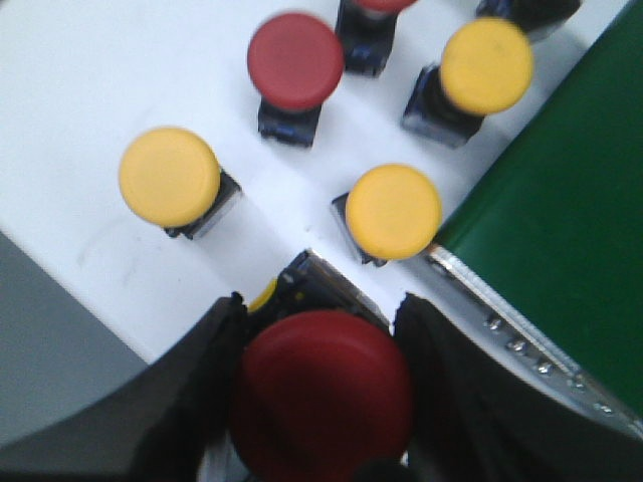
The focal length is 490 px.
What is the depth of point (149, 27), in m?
0.270
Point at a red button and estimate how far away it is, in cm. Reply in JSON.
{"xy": [295, 54], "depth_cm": 19.6}
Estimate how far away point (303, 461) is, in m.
0.099
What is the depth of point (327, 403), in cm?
9.9
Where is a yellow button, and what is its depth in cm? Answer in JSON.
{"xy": [394, 206], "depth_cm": 19.6}
